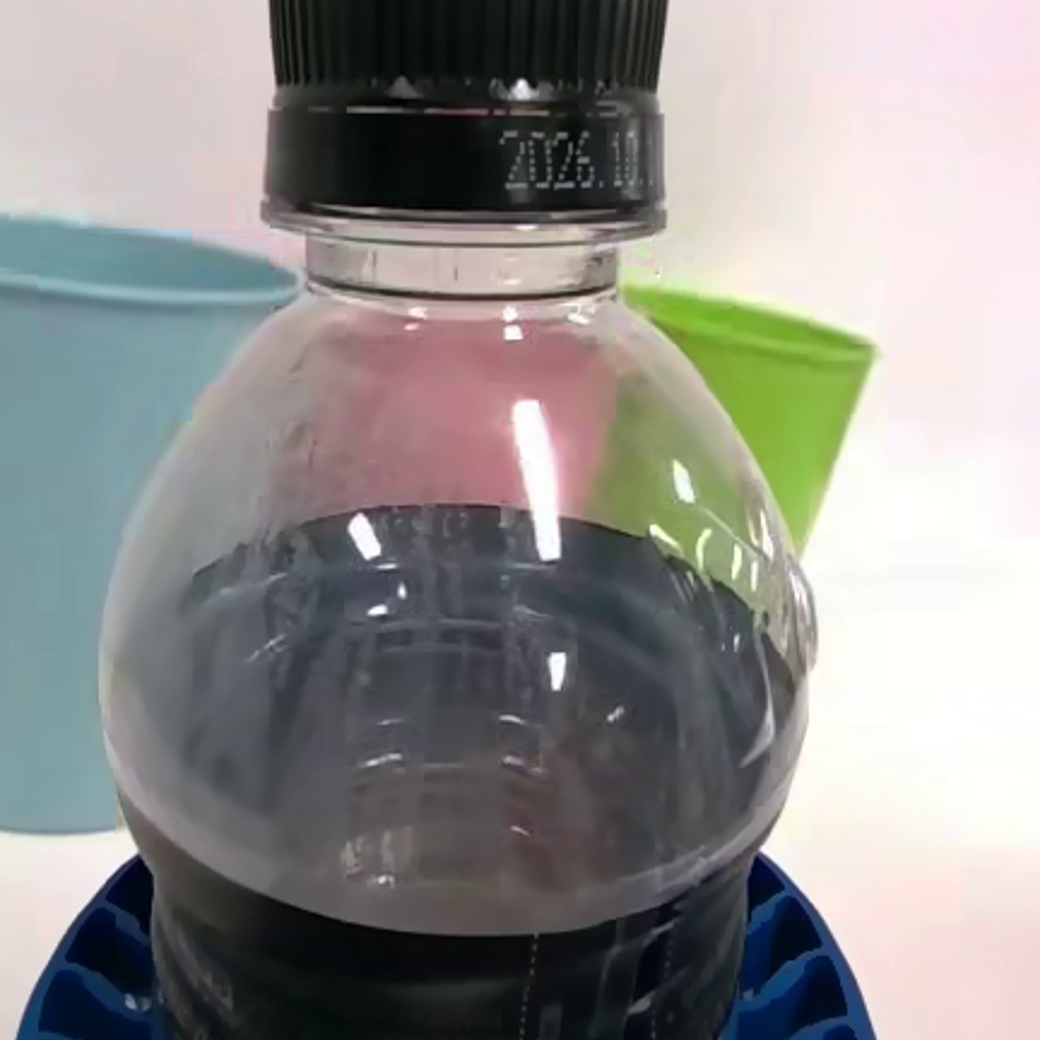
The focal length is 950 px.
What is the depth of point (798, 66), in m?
0.565
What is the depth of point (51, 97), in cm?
42.4
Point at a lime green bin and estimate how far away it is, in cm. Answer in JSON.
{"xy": [793, 396], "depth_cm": 46.6}
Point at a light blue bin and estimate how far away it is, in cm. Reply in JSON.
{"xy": [22, 405], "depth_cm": 31.7}
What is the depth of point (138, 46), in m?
0.427
